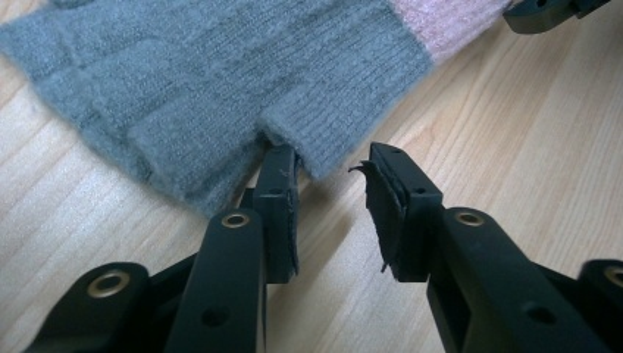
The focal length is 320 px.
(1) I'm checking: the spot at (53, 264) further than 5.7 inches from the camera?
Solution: No
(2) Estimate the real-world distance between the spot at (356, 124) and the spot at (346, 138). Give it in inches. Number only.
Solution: 0.2
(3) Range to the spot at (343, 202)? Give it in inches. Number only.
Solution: 4.7
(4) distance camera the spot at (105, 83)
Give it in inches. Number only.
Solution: 3.8
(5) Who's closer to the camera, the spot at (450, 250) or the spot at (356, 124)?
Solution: spot at (450, 250)
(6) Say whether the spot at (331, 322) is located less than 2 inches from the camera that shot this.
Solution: No
